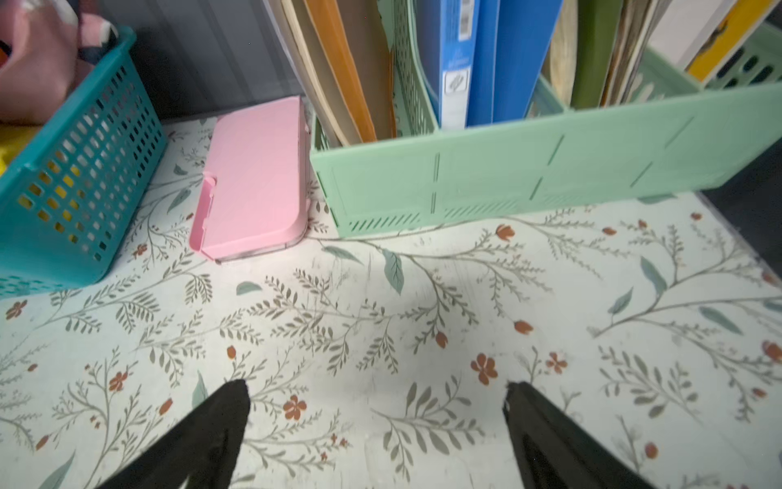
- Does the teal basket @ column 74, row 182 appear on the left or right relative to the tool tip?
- Left.
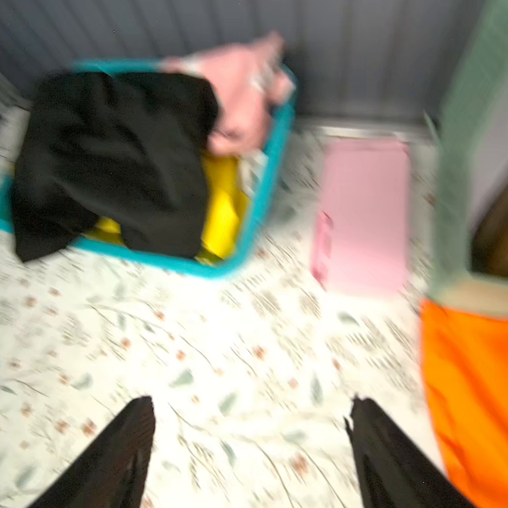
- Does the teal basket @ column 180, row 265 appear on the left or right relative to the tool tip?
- Left.
